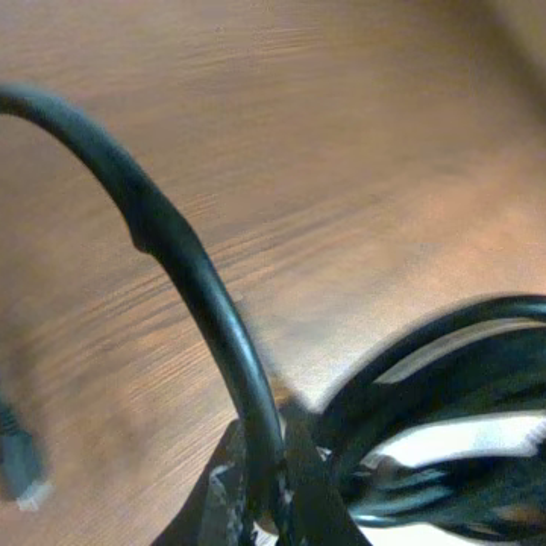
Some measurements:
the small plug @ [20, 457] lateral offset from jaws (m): left by 0.123
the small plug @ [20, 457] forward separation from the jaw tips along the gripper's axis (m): 0.103
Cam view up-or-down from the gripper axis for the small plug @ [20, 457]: down
